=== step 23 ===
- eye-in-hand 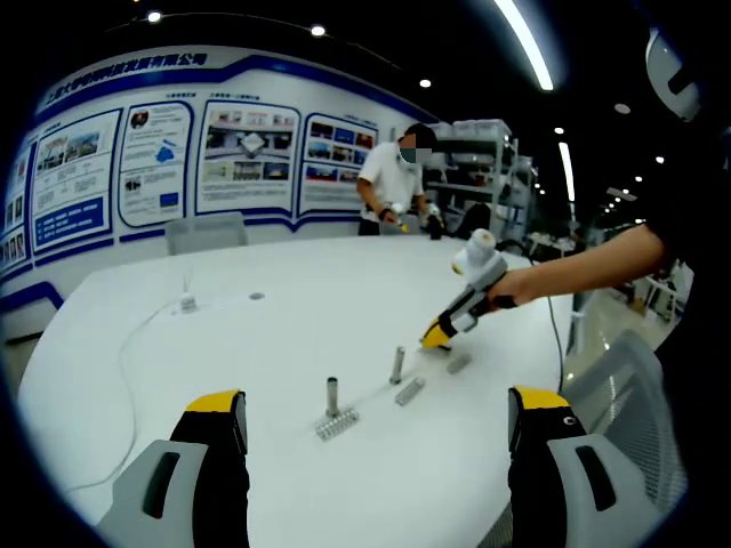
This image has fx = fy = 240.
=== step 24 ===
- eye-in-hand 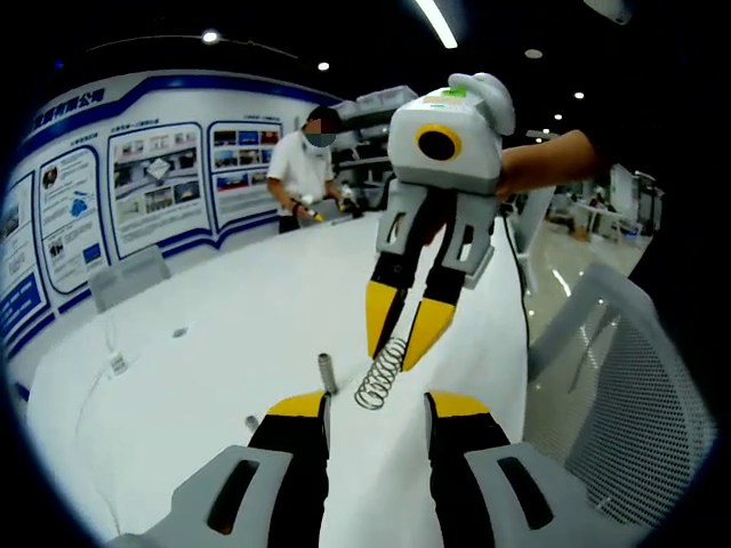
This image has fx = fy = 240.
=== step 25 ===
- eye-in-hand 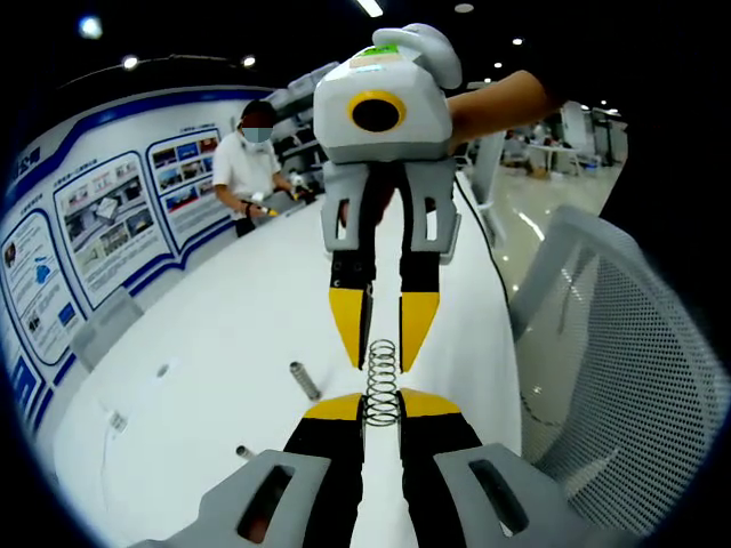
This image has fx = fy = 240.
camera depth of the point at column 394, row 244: 1.9 feet
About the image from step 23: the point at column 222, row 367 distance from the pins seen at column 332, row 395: 0.6 feet
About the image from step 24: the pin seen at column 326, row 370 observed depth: 0.8 feet
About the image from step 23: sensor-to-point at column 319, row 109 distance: 6.5 feet
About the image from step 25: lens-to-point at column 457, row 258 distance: 1.5 feet
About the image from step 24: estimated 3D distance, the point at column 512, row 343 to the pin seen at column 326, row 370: 0.9 feet
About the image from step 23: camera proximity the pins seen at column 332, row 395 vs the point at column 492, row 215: the pins seen at column 332, row 395
